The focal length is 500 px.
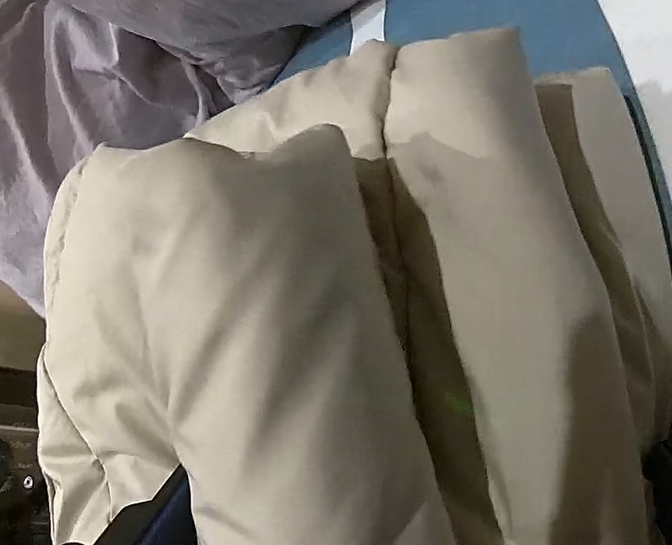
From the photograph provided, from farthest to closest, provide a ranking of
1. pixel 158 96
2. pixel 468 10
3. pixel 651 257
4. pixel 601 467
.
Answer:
pixel 158 96 → pixel 468 10 → pixel 651 257 → pixel 601 467

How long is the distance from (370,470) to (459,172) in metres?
0.049

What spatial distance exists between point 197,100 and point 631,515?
385 millimetres

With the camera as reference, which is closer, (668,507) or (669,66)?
(668,507)

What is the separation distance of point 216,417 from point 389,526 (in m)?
0.030

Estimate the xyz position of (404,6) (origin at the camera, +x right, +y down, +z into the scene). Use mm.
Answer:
(28, -131, 220)

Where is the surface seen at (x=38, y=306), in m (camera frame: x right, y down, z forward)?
(-0.455, 0.040, 0.660)

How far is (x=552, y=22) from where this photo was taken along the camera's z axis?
0.140 metres

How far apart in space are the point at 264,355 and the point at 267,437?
1.2 centimetres

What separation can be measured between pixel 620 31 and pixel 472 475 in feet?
0.423

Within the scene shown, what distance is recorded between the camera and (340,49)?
26.6 centimetres

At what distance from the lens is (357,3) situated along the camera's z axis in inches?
10.32

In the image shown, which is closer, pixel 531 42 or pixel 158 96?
pixel 531 42

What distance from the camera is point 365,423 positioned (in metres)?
0.068

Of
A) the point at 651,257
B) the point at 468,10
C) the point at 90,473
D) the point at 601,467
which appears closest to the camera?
the point at 601,467

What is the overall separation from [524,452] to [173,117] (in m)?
0.385

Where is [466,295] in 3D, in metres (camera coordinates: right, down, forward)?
(0.021, 0.004, 0.078)

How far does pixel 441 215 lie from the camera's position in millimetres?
81

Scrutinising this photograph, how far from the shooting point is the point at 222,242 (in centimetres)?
7.1

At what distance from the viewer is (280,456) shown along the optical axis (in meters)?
0.067

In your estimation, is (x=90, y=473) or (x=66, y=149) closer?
(x=90, y=473)

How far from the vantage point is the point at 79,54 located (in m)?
0.332

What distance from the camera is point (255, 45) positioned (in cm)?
30.7
